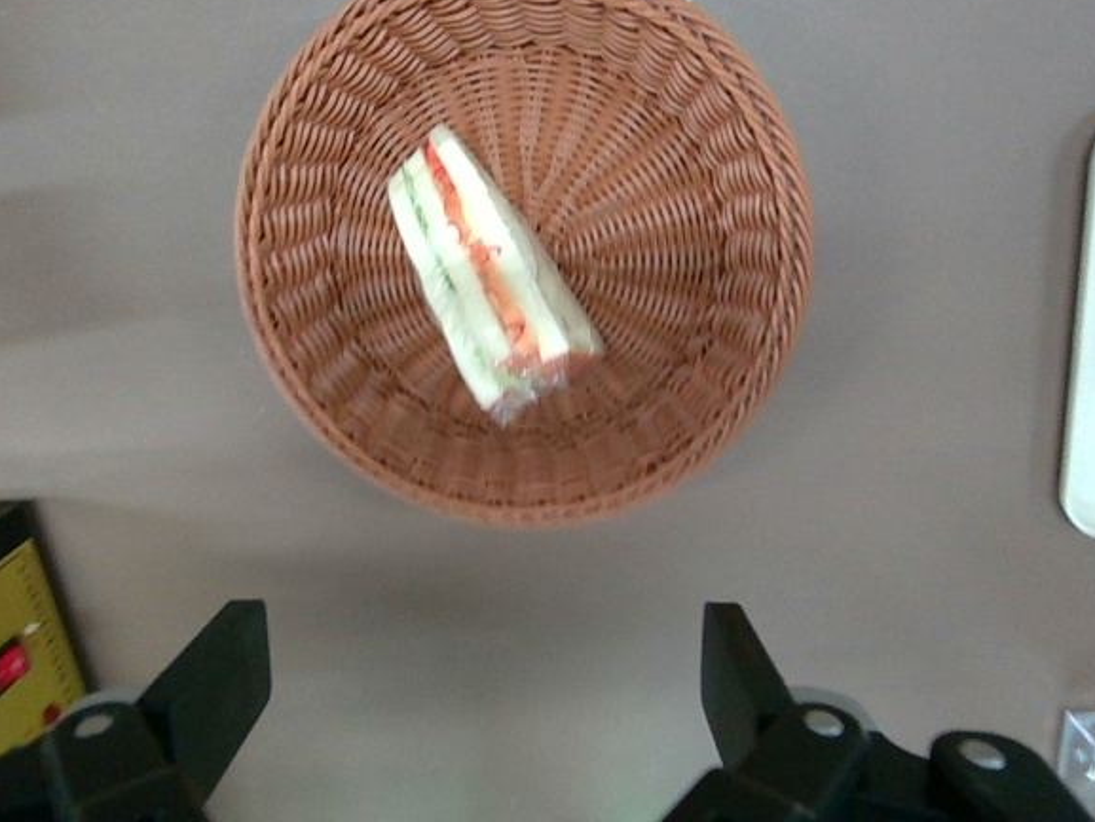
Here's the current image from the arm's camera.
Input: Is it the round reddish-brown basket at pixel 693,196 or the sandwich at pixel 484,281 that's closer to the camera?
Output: The sandwich
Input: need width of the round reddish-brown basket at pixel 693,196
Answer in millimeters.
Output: 287 mm
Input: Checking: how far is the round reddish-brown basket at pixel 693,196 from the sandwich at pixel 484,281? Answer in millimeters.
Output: 138 mm
